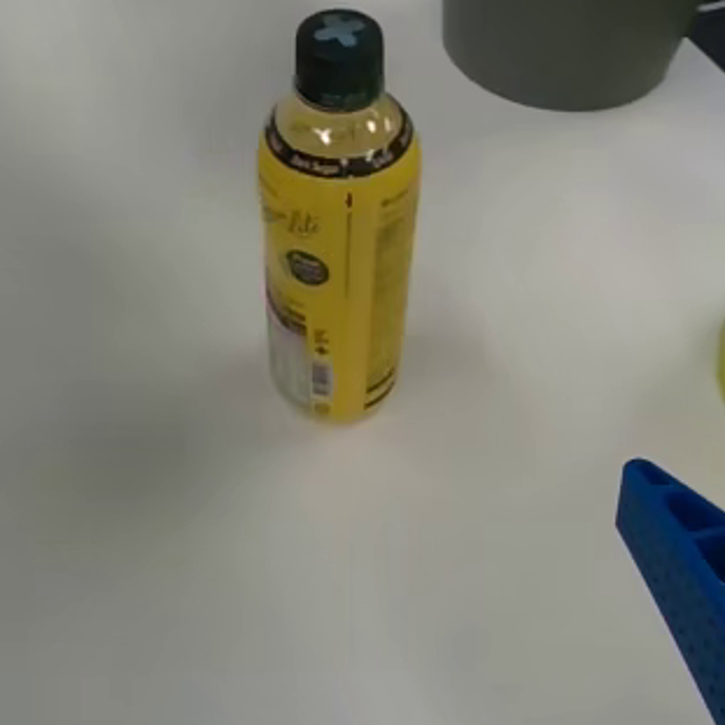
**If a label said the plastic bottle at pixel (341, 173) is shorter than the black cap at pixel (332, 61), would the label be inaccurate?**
yes

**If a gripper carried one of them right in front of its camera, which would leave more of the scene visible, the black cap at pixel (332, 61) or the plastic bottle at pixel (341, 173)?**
the black cap

